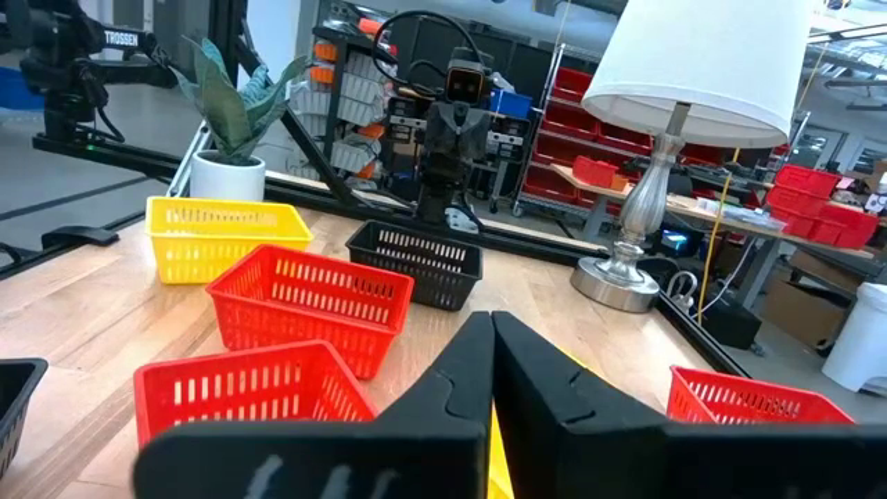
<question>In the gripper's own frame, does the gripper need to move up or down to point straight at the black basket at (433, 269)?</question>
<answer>Down.</answer>
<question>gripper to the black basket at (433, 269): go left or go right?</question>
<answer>Left.</answer>
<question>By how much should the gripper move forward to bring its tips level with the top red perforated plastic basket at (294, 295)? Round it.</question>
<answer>30 cm.</answer>
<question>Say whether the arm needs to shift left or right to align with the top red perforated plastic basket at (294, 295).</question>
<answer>Left.</answer>
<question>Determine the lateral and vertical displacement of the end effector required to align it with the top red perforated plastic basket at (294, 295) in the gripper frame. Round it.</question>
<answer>16 cm left, 14 cm down.</answer>
